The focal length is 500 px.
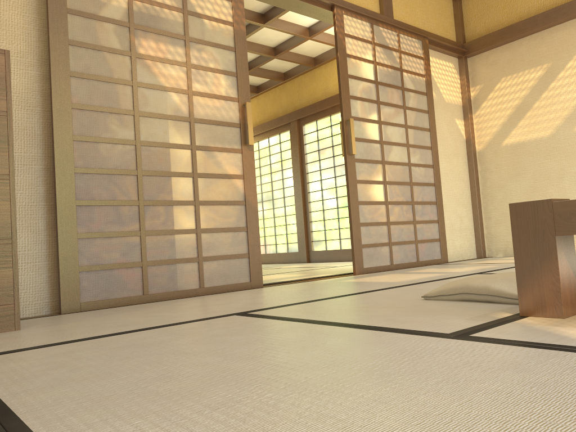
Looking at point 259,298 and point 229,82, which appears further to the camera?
point 229,82

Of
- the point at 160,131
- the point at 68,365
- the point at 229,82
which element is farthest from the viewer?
the point at 229,82

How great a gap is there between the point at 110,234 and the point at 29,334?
98 cm

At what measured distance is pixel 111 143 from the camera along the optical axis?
2880 millimetres

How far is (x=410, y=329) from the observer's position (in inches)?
56.7

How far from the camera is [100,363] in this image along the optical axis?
1.28 meters

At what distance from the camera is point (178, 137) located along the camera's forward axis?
10.4ft

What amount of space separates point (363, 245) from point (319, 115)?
370 cm

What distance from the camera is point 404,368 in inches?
40.2

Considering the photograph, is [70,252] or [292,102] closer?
[70,252]

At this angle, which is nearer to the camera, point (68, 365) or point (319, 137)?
point (68, 365)

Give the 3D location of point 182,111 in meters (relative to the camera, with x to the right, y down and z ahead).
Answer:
(-0.68, -0.67, 3.19)

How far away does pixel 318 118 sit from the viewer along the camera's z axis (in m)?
7.43

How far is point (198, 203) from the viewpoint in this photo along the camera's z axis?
3198mm

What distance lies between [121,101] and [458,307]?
2202 mm

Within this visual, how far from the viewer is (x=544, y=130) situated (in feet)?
16.3

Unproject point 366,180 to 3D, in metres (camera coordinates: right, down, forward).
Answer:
(0.67, -0.30, 4.24)

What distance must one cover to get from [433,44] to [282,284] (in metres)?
3.18

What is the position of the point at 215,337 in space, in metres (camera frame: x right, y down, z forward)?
(-0.23, 0.38, 1.55)

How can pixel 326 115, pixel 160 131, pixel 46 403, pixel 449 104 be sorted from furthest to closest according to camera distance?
pixel 326 115 > pixel 449 104 > pixel 160 131 > pixel 46 403

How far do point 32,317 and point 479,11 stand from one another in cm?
523

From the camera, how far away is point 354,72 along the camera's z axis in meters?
4.28

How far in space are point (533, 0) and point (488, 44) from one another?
1.84 feet
